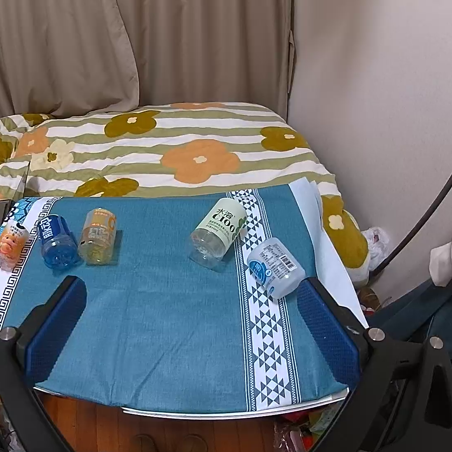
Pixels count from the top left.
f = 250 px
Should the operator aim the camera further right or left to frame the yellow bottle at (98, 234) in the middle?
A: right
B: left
B
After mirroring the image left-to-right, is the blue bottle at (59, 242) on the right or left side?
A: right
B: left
A
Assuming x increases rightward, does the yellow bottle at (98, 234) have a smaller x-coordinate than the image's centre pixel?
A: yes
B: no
A
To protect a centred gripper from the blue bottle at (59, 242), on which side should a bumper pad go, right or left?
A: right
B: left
B
